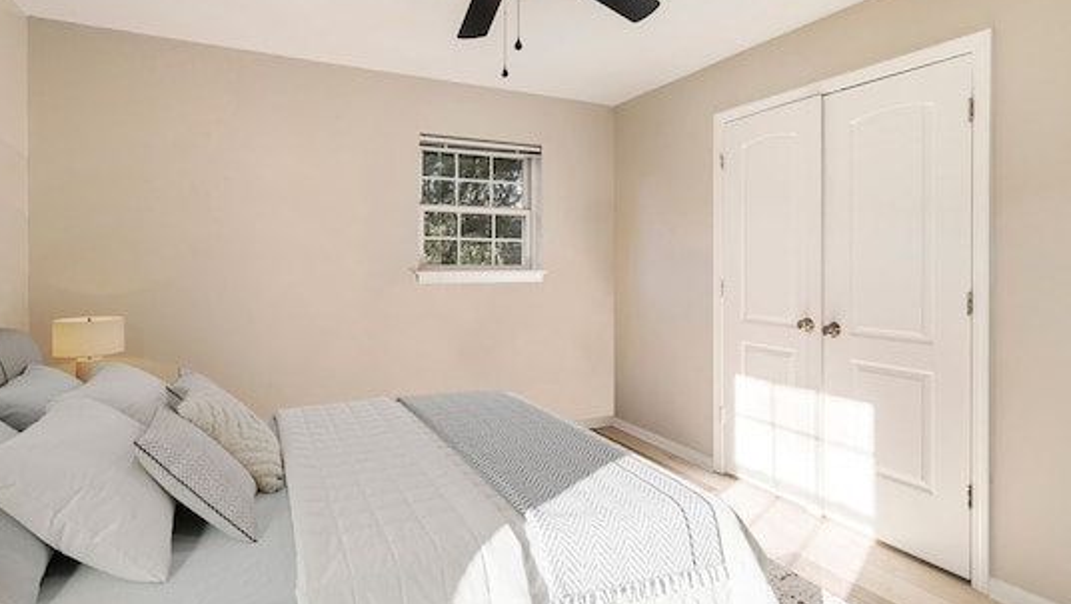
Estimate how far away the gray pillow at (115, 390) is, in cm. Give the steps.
Endpoints: (62, 396), (168, 399)
Actual span ~ 36.5 cm
Span in pixels = sqrt((168 - 62)**2 + (399 - 396)**2) = 106 px
Focal length ~ 560 px
Depth = focal length * actual span / span in pixels = 560 * 36.5 / 106 = 192.8 cm
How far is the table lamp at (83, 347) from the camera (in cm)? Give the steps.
Endpoints: (51, 347), (125, 347)
Actual span ~ 33.7 cm
Span in pixels = 125 - 51 = 74 px
Depth = focal length * actual span / span in pixels = 560 * 33.7 / 74 = 255.0 cm
